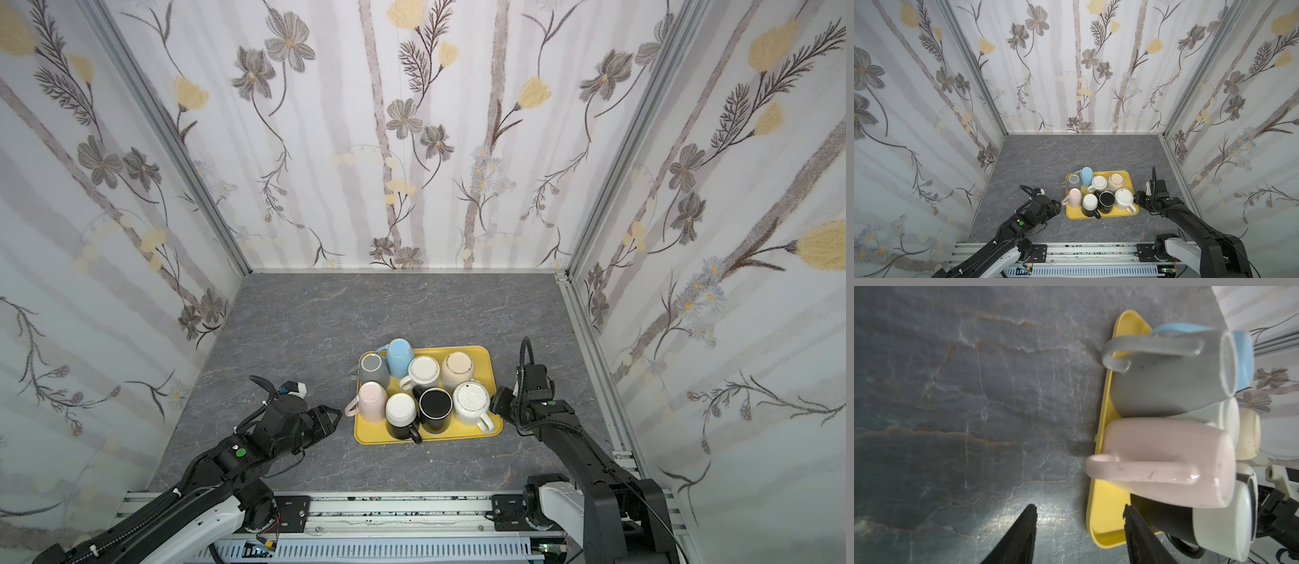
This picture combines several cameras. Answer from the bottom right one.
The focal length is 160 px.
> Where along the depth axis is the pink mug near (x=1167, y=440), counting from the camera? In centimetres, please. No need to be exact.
I'd estimate 13 centimetres.
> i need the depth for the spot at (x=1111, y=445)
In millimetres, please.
It's roughly 155 millimetres from the lens.
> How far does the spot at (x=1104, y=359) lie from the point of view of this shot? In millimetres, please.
Looks like 163 millimetres.
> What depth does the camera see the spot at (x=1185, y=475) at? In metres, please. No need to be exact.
0.11 metres, roughly.
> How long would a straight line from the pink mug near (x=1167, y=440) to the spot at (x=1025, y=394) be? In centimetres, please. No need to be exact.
Around 12 centimetres.
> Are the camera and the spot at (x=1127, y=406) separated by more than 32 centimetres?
no
